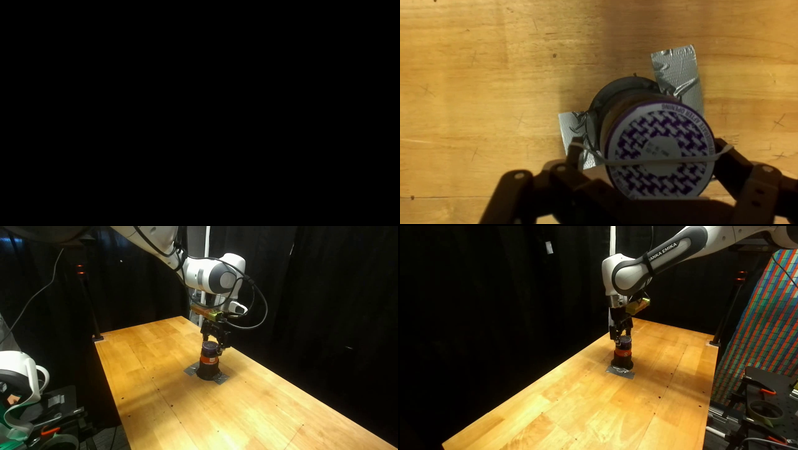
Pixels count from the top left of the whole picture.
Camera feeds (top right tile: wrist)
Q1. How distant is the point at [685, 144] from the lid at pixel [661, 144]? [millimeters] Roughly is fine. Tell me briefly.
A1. Approximately 14 millimeters.

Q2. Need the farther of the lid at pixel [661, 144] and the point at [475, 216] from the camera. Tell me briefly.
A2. That's the point at [475, 216].

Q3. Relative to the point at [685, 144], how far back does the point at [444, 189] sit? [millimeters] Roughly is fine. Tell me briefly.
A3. 147 millimeters more distance.

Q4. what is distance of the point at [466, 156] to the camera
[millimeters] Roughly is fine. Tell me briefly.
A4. It's roughly 279 millimeters from the lens.

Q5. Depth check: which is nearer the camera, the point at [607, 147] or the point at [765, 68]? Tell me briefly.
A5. Going with the point at [607, 147].

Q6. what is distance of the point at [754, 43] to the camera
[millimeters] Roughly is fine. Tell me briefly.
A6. Looks like 255 millimeters.

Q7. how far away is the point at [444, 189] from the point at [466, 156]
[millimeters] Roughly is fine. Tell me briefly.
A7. I get 50 millimeters.

